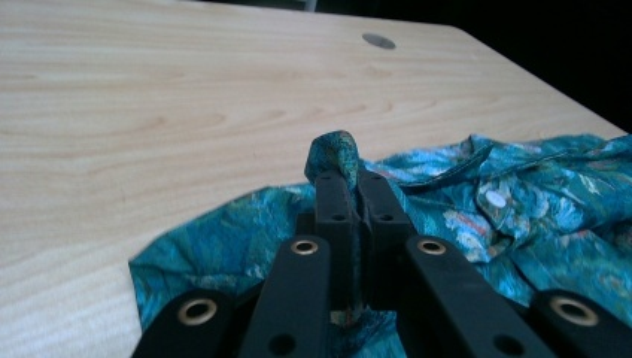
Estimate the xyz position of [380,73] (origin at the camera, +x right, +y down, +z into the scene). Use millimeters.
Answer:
(75, -123, 375)

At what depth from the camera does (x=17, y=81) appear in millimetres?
220

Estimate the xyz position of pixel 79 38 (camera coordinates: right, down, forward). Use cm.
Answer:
(-20.3, -12.2, 27.6)

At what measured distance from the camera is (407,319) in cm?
7.3

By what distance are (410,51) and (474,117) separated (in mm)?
157

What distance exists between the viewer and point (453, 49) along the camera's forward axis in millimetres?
509

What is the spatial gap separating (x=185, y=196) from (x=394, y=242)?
14.3cm

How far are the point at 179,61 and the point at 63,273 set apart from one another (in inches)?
8.20

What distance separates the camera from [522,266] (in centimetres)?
19.0

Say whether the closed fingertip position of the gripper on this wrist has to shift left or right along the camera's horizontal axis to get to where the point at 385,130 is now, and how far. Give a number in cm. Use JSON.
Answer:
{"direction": "right", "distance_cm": 5.2}

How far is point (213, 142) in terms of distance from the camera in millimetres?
224

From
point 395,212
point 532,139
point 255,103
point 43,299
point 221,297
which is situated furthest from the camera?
point 532,139

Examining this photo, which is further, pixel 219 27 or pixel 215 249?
pixel 219 27

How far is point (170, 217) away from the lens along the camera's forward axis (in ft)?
0.569

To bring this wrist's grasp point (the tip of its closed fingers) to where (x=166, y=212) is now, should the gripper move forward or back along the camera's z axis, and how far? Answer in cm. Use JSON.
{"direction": "forward", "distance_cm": 6.1}

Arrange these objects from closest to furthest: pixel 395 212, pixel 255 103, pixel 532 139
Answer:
pixel 395 212, pixel 255 103, pixel 532 139

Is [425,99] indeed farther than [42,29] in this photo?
Yes

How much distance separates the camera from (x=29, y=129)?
0.632ft

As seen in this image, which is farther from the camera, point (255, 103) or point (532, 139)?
point (532, 139)

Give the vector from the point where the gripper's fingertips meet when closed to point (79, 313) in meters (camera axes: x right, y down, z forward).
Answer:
(-0.106, 0.047, 0.018)

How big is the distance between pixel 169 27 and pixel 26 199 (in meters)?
0.236

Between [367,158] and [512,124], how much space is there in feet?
0.713

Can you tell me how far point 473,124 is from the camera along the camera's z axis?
0.340 meters

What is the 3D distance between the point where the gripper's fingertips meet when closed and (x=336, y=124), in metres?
0.172

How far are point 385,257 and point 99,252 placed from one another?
13.9 cm

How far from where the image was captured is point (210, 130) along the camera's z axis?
0.761 ft

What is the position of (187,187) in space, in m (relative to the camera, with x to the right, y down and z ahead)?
(-0.076, 0.004, 0.191)
